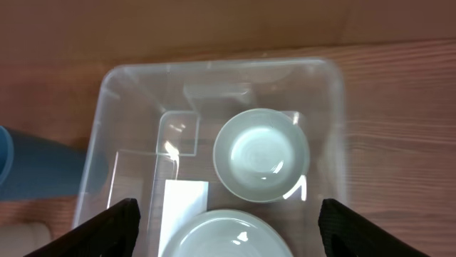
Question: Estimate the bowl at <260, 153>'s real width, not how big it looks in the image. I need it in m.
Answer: 0.121 m.

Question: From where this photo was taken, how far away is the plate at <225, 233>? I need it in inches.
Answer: 12.6 in.

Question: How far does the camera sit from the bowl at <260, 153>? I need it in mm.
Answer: 324 mm.

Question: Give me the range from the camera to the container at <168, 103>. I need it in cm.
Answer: 36.7 cm.

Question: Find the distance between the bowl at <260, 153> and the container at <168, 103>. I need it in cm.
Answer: 16.3 cm.

